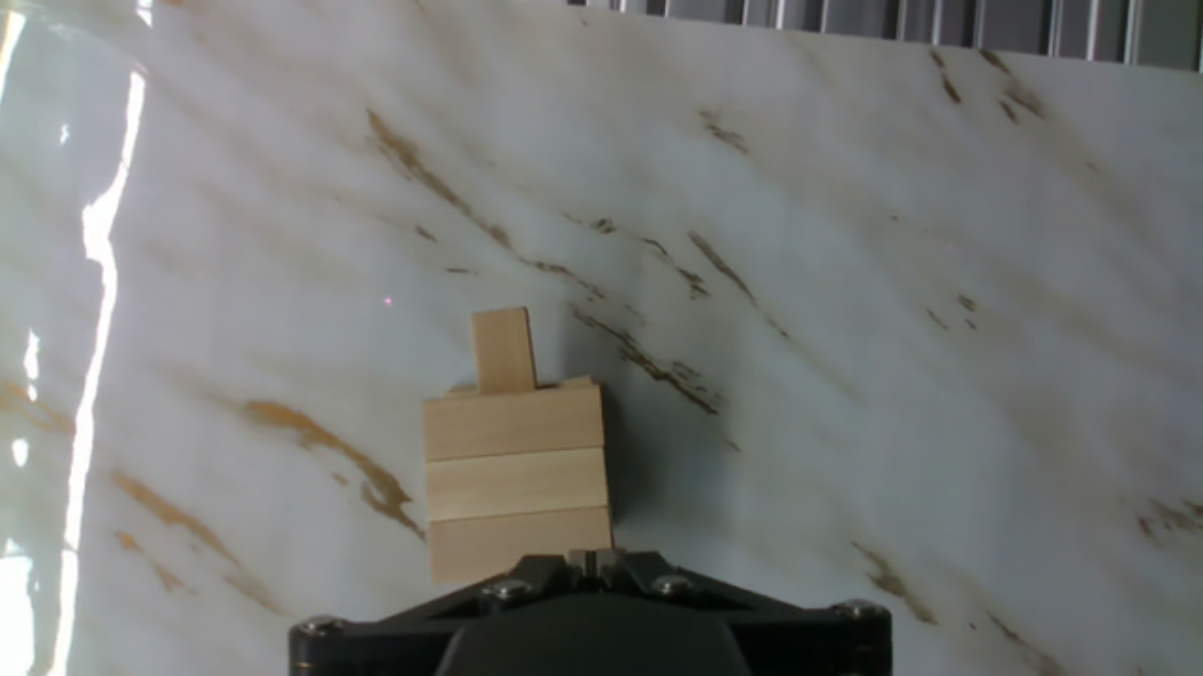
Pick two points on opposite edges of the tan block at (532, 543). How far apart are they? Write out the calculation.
Real size ~ 7.4 cm
Opposite edges: (430, 553), (612, 537)
Apparent size = sqrt((612 - 430)**2 + (553 - 537)**2) = 183 px
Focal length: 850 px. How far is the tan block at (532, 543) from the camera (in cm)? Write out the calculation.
Distance from the camera = focal length * real size / apparent size = 850 * 7.4 / 183 = 34.4 cm
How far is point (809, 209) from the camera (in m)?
0.42
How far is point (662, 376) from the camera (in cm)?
42.3
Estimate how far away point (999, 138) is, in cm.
42.6
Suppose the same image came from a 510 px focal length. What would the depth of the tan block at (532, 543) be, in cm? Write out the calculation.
Distance from the camera = focal length * real size / apparent size = 510 * 7.4 / 183 = 20.6 cm
